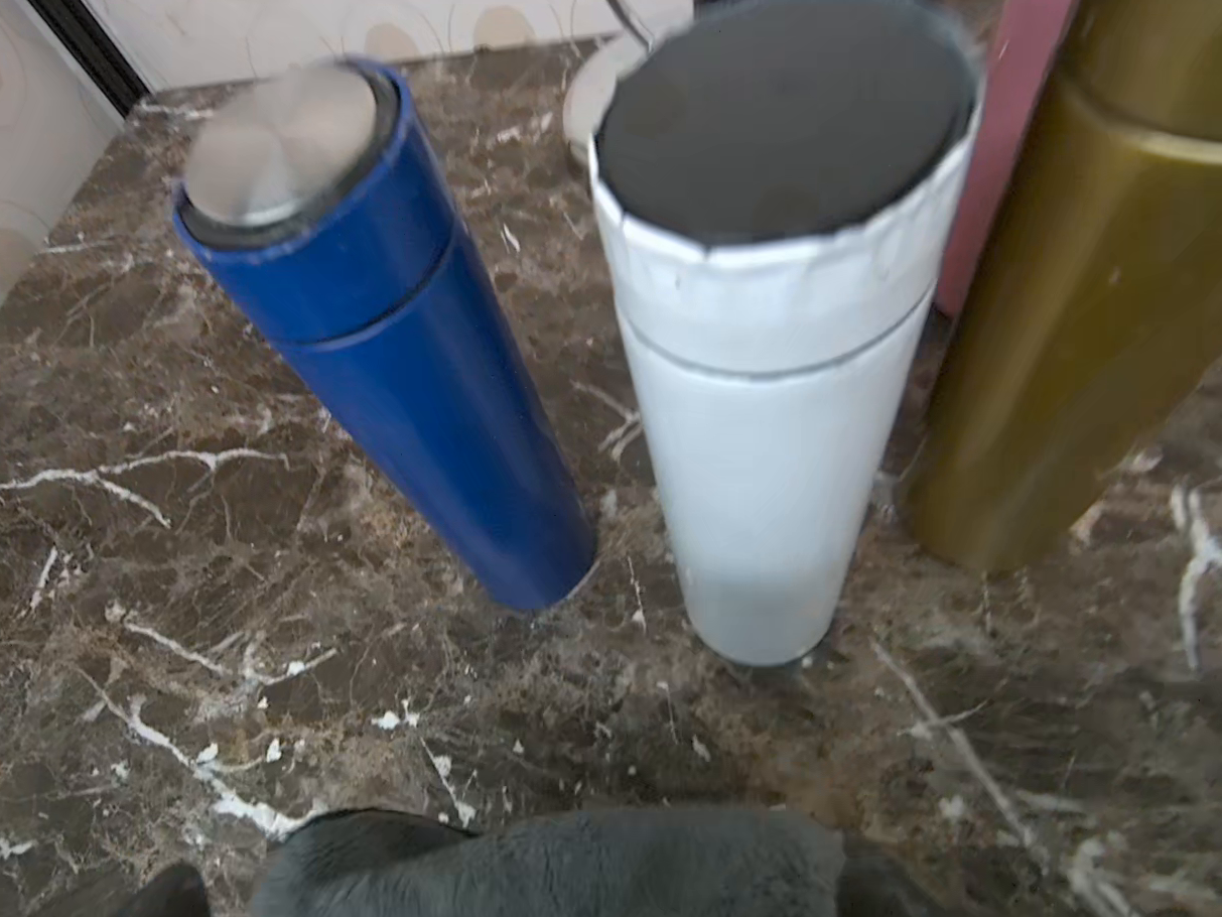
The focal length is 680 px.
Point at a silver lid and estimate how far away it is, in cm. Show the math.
Position in the image: (288, 136)
Edges: (192, 205), (368, 83)
Apparent size = sqrt((368 - 192)^2 + (205 - 83)^2) = 214 px
Real size ≈ 4.8 cm
Distance = focal length * real size / apparent size = 680 * 4.8 / 214 = 15.3 cm
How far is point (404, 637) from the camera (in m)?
0.34
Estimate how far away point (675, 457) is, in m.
0.17
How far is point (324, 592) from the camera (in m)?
0.37
